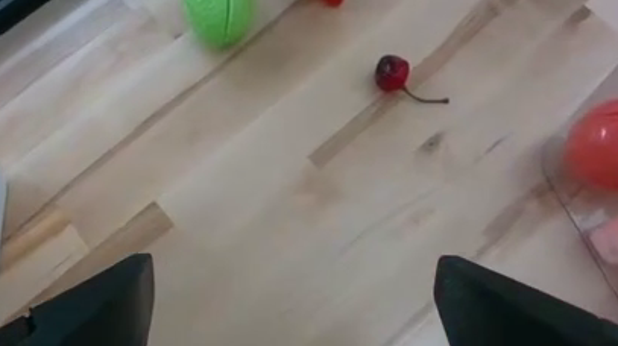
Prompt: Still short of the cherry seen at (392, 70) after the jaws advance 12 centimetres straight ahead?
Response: yep

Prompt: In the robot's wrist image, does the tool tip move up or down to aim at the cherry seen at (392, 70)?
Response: up

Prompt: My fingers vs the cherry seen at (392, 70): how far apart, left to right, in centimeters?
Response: right: 8.1

